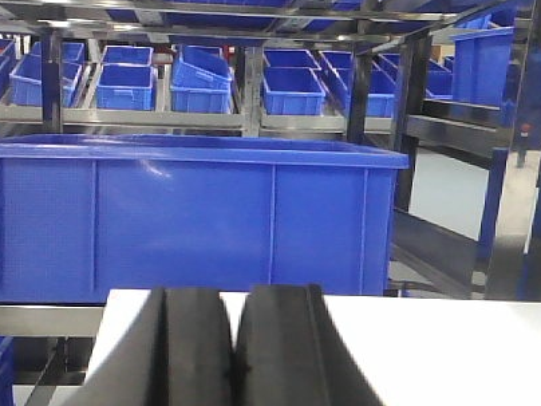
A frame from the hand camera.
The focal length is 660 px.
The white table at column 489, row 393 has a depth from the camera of 52.5 centimeters.
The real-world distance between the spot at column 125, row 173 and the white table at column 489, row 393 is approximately 39.2 centimeters.
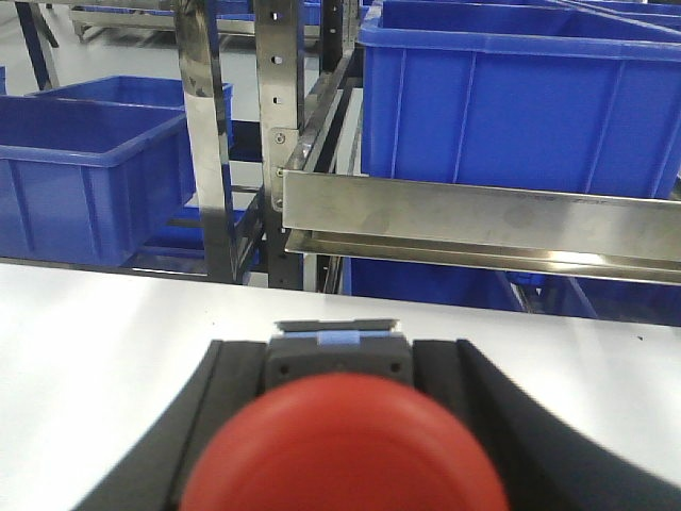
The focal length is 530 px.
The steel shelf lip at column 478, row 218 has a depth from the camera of 57.1 centimeters.
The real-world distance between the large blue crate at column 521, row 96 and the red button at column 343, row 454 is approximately 51.0 centimeters.
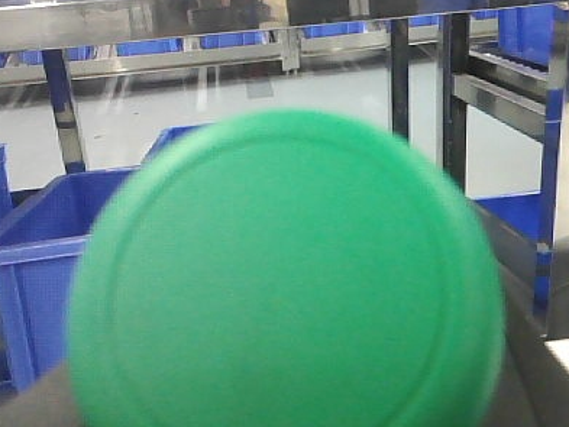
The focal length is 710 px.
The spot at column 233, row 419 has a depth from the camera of 7.1 centimeters.
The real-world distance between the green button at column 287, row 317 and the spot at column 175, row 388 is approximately 1.2 centimeters.
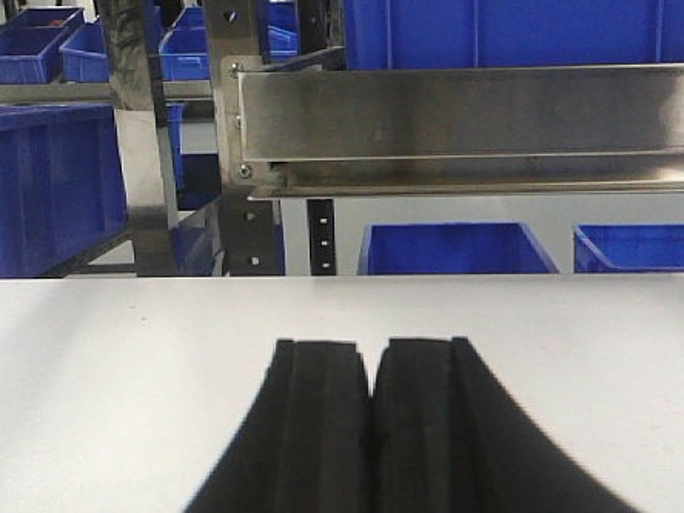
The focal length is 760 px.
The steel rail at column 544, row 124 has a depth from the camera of 57.6 centimeters.
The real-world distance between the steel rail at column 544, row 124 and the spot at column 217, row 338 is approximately 29.4 centimeters.
